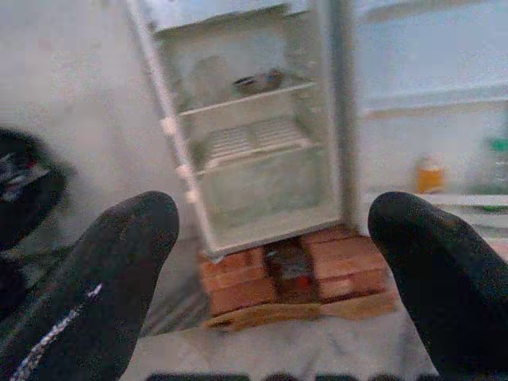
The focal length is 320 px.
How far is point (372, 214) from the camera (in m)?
0.103
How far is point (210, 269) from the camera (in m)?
1.014
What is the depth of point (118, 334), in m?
0.069
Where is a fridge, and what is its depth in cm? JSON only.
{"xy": [240, 67], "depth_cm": 102.3}
